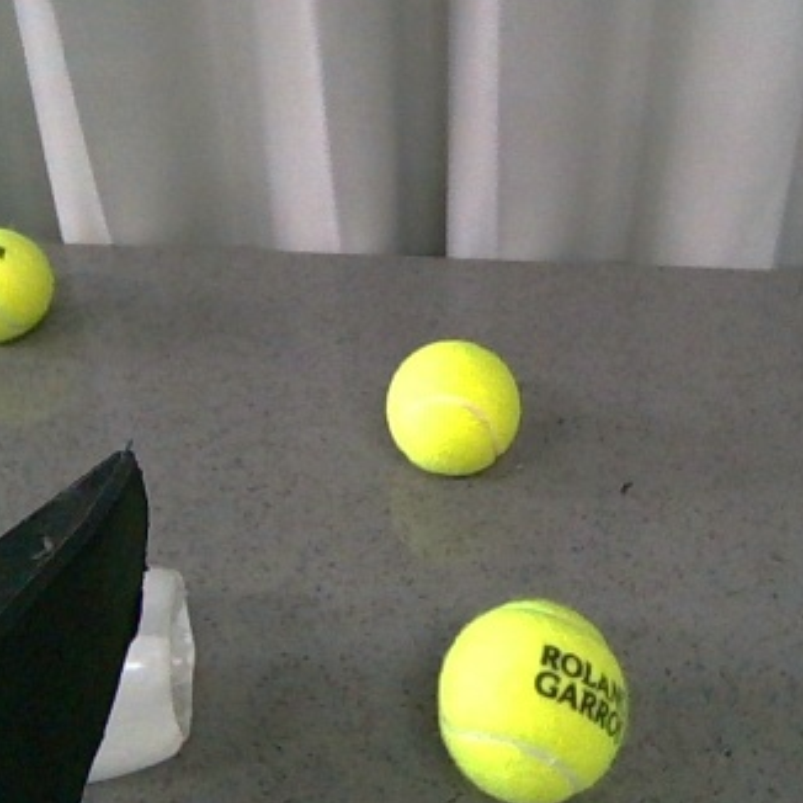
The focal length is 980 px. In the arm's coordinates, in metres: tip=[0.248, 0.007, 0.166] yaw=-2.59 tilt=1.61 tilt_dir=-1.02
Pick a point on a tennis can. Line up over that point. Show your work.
Tennis can: pixel (156, 673)
Going straight down, the gripper lands: below the picture
Error right in the picture ≈ -0.113 m
Error up in the picture ≈ 0.144 m
Picture right, in the arm's axes = (cos(yaw), sin(yaw)) = (cos(-2.59), sin(-2.59)) = (-0.852, -0.524)
Picture up, in the arm's axes = (-sin(yaw), cos(yaw)) = (0.524, -0.852)
Move = error right * picture right + error up * picture up = -0.113 * (-0.852, -0.524) + 0.144 * (0.524, -0.852) = (0.172, -0.063) m
Goal = tip + move = (0.248, 0.007) + (0.172, -0.063) = (0.420, -0.056) m
Distance to move = sqrt(0.172^2 + (-0.063)^2) = 0.183 m
Already lined up (within 0.02 m)? 0.183 >= 0.02, so no
